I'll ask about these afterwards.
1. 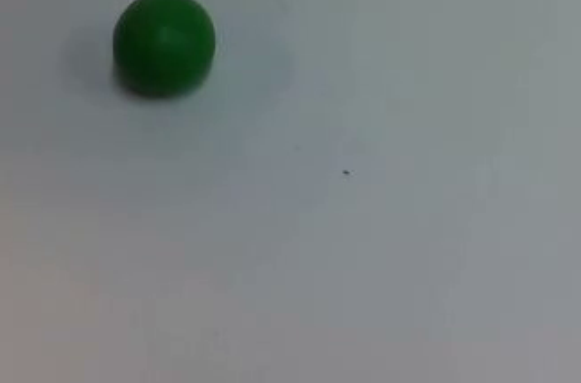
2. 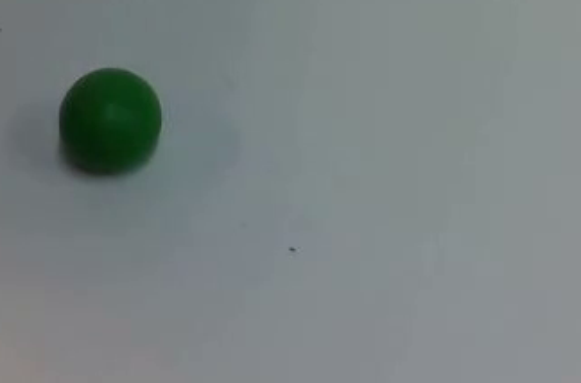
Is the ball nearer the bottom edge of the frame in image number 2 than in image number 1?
yes
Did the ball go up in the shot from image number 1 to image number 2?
no
